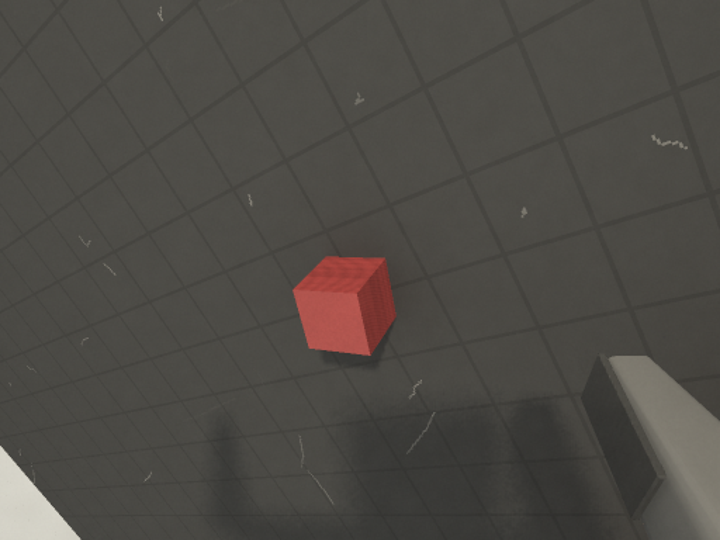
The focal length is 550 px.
Which is further off, the point at (467, 303) or the point at (26, 217)? Use a full sentence.
Comparing the point at (467, 303) with the point at (26, 217), the object at greater depth is the point at (26, 217).
What is the depth value of the point at (11, 198)? Roughly is fine. Use a full sentence.
Seen from the camera, the point at (11, 198) lies at a depth of 22 centimeters.
depth of the block at (346, 304)
Roughly is fine. Use a full sentence.
As far as I can tell, the block at (346, 304) is 15 centimeters from the camera.
Work out whether the point at (144, 290) or the point at (277, 66) is the more distant one. Use a full sentence.
Given the point at (144, 290) and the point at (277, 66), the farther one from the lens is the point at (144, 290).
